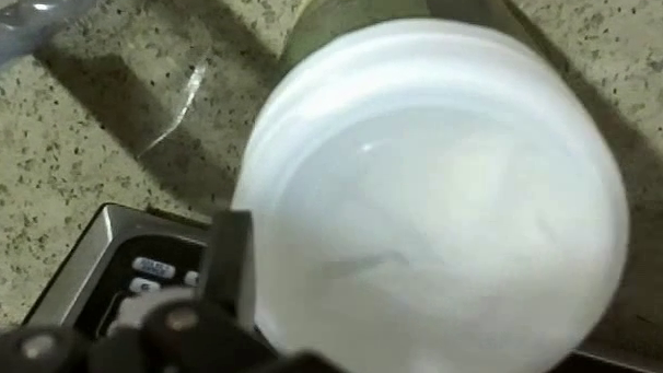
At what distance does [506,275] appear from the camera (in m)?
0.164

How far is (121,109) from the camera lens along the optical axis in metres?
0.382

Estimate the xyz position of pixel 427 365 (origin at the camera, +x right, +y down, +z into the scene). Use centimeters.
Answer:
(2.1, 3.9, 17.4)

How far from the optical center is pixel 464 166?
0.155 meters

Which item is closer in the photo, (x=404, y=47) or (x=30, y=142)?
(x=404, y=47)

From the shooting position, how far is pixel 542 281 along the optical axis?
0.539 feet

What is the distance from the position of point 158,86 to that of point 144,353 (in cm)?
28.0

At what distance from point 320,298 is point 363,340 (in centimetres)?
1.4

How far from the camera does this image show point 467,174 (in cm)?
15.5

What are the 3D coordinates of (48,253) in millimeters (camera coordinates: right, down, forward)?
(-147, 34, 416)

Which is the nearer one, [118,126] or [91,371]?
[91,371]

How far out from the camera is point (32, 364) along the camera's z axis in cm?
10.3

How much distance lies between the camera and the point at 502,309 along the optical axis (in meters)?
0.167

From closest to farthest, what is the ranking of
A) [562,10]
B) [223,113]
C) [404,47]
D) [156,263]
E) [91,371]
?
[91,371] → [404,47] → [156,263] → [562,10] → [223,113]

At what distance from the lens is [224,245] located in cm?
14.0

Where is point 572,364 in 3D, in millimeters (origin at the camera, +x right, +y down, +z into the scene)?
(111, 82, 374)

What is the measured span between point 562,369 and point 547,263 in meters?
0.228

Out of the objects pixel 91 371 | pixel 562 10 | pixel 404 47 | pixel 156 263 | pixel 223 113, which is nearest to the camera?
pixel 91 371

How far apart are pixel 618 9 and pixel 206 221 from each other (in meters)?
0.220

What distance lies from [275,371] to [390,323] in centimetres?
7.6

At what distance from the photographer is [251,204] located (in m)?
0.162

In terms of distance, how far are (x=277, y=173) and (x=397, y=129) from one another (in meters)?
0.025

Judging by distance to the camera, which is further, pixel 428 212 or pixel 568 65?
pixel 568 65
